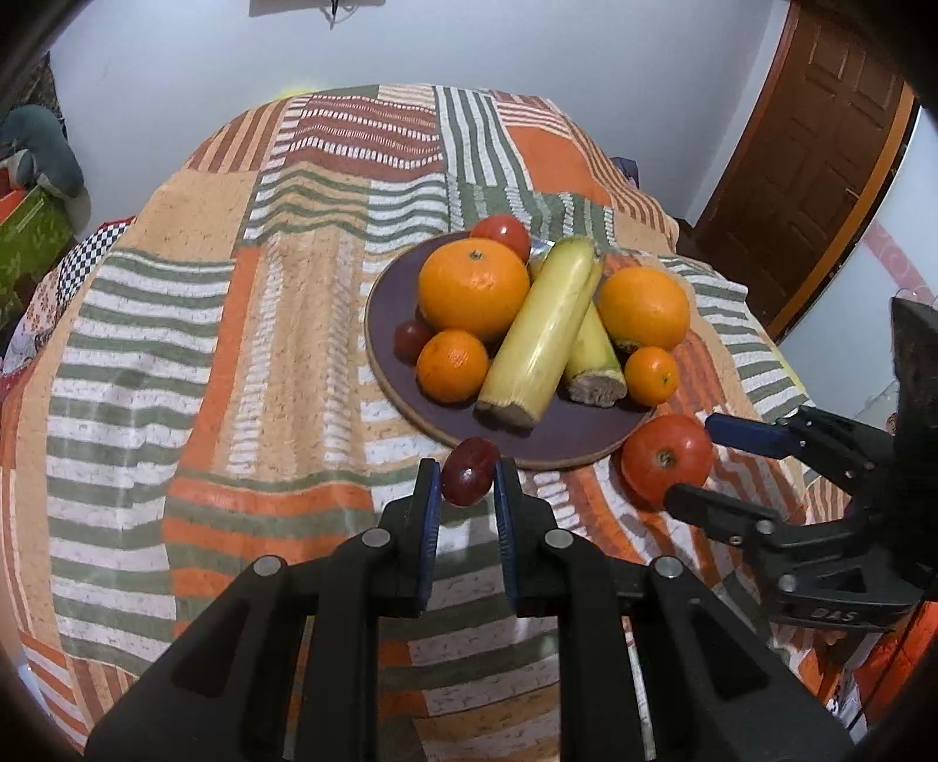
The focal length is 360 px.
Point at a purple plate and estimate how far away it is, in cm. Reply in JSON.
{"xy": [387, 305], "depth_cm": 21.3}
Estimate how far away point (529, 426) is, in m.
0.180
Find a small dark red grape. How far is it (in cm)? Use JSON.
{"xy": [469, 479], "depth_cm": 12.2}
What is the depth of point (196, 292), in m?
0.205
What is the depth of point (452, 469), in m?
0.125
